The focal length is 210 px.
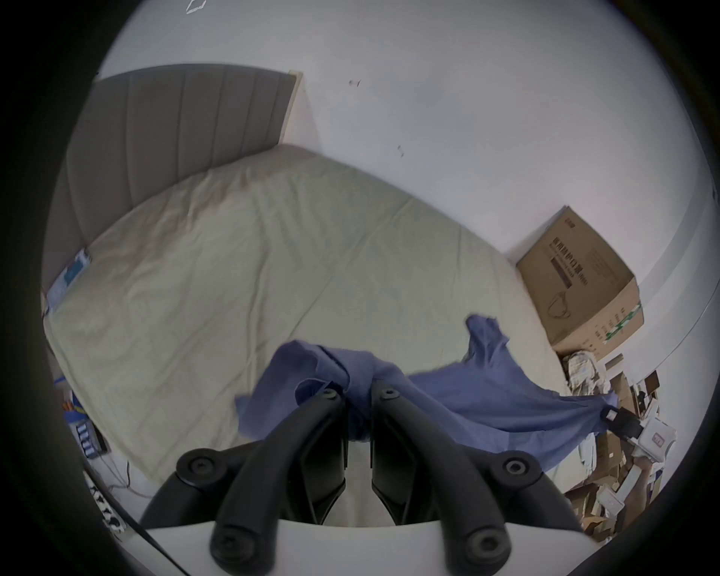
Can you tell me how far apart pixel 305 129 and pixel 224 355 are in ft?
3.050

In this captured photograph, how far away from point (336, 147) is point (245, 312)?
2.782ft

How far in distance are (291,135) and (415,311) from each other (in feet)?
2.949

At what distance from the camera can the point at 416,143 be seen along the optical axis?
818mm

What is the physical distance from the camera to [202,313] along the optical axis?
0.966 ft

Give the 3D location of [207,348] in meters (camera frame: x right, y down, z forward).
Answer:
(-0.236, 0.091, 0.266)

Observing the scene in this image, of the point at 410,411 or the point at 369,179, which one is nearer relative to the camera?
the point at 410,411

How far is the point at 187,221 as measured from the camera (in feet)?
1.295

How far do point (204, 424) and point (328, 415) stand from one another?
27.0 centimetres

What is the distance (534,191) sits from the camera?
780 mm

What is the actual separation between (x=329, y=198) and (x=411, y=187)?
0.528m

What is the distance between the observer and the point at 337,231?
0.572 metres

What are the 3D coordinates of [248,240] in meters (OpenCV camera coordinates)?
(-0.253, -0.109, 0.433)

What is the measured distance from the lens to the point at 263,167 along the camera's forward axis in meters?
0.675

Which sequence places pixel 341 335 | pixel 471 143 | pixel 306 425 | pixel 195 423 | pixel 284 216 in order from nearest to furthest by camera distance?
1. pixel 306 425
2. pixel 195 423
3. pixel 341 335
4. pixel 284 216
5. pixel 471 143

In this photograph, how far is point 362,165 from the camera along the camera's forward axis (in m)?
0.908

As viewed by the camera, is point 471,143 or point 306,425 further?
point 471,143

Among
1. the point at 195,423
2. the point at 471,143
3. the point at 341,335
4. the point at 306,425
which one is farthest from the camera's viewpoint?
the point at 471,143

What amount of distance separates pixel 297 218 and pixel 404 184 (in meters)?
0.680

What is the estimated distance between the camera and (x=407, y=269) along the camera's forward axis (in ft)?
1.918

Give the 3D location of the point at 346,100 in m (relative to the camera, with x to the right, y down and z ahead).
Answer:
(-0.057, -0.780, 0.655)

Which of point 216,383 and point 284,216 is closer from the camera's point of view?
point 216,383

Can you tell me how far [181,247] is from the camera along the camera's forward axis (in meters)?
0.349
